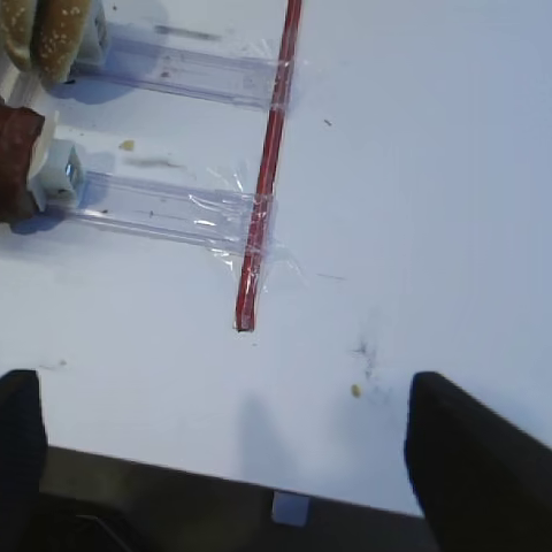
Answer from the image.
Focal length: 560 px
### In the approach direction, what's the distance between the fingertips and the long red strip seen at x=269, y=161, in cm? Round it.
26 centimetres along the approach axis.

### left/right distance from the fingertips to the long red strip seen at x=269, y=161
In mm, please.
30 millimetres right, approximately.

